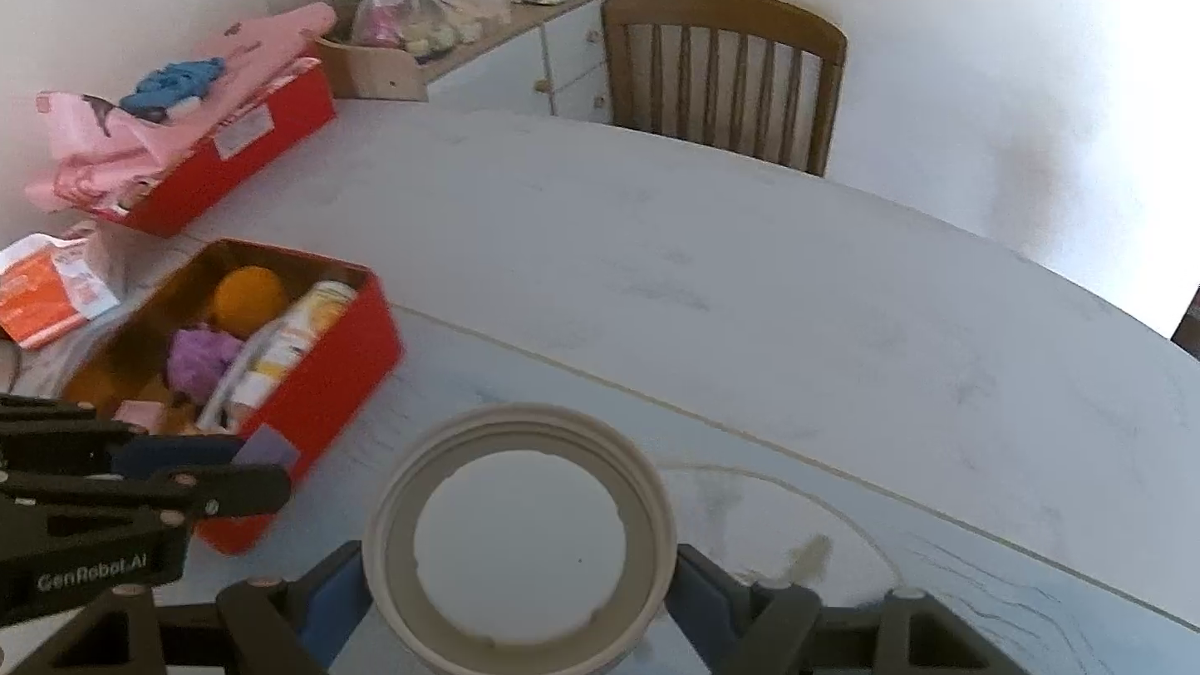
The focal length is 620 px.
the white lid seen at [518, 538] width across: 0.06m
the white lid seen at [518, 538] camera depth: 0.13m
